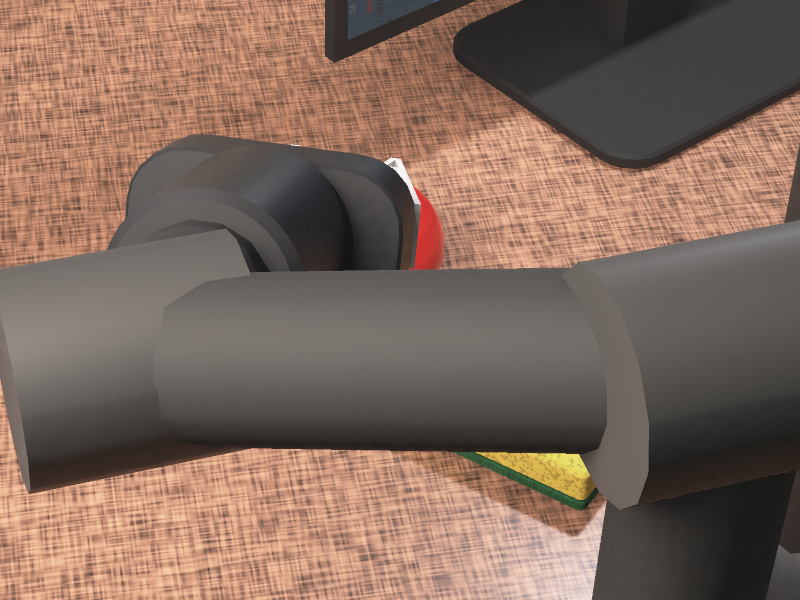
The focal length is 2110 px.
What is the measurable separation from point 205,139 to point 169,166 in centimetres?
1.8

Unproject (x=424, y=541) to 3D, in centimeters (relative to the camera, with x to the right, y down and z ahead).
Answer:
(1.1, 11.3, 98.7)

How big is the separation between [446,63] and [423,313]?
0.814 m

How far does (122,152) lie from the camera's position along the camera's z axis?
1213 millimetres

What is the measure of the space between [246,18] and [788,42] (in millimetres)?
337

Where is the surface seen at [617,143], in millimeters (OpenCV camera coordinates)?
(125, -90, 1214)

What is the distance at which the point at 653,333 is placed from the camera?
45.3cm

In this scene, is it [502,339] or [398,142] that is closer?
[502,339]

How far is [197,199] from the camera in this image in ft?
1.957

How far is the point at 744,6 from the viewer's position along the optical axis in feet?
4.356

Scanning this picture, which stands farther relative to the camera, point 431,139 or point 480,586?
point 431,139

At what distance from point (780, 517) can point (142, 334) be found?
15.9cm

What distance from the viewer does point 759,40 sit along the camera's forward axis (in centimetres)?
129.9

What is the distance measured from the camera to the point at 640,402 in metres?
0.452

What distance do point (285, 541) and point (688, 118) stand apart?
15.72 inches

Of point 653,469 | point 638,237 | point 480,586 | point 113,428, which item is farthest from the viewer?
point 638,237

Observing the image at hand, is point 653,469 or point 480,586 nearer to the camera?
point 653,469

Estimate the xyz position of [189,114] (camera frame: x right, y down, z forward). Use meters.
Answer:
(-0.124, -0.109, 1.243)

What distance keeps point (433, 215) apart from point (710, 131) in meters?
0.226

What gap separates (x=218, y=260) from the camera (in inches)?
20.62

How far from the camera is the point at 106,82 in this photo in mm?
1266

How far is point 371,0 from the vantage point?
3.617 feet

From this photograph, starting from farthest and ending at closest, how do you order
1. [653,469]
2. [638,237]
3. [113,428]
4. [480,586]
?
[638,237] > [480,586] > [113,428] > [653,469]
